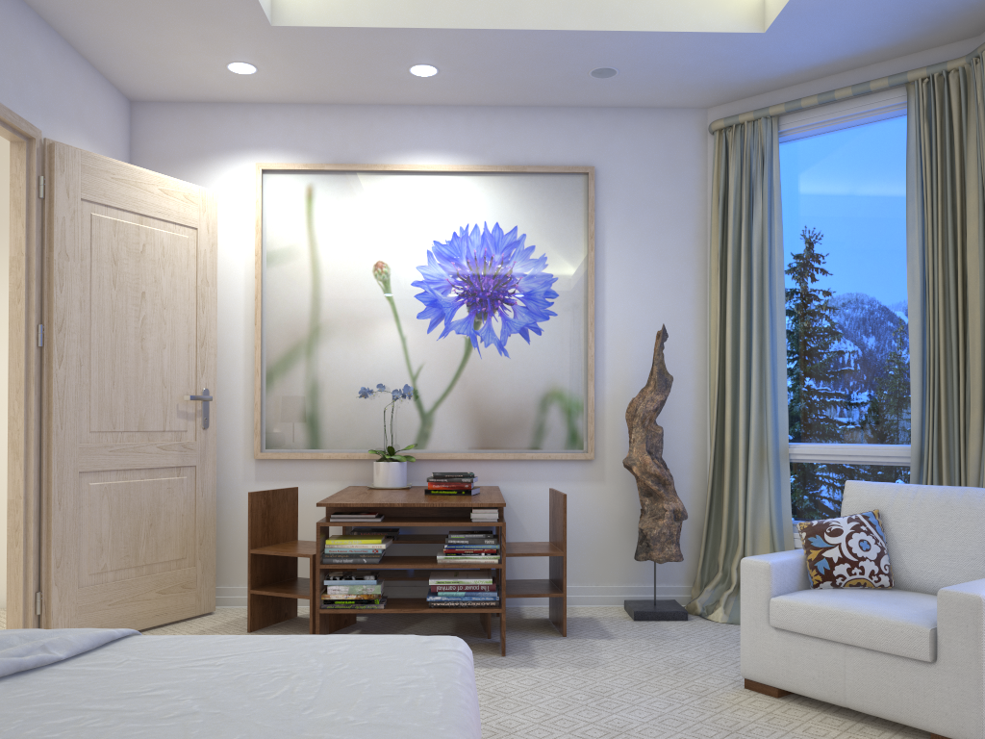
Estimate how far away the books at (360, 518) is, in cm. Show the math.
Opposite edges: (330, 517), (383, 517)
Physical size ~ 21.6 cm
Size in pixels = 383 - 330 = 53 px
Focal length ~ 850 px
Depth = focal length * physical size / size in pixels = 850 * 21.6 / 53 = 346.4 cm
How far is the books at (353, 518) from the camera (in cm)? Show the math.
Opposite edges: (330, 517), (383, 517)
Physical size ~ 21.5 cm
Size in pixels = 383 - 330 = 53 px
Depth = focal length * physical size / size in pixels = 850 * 21.5 / 53 = 344.8 cm
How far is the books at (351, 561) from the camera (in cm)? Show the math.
Opposite edges: (322, 562), (380, 561)
Physical size ~ 23.1 cm
Size in pixels = sqrt((380 - 322)**2 + (562 - 561)**2) = 58 px
Depth = focal length * physical size / size in pixels = 850 * 23.1 / 58 = 338.5 cm
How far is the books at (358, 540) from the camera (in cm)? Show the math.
Opposite edges: (325, 540), (391, 539)
Physical size ~ 26.7 cm
Size in pixels = sqrt((391 - 325)**2 + (540 - 539)**2) = 66 px
Depth = focal length * physical size / size in pixels = 850 * 26.7 / 66 = 343.9 cm
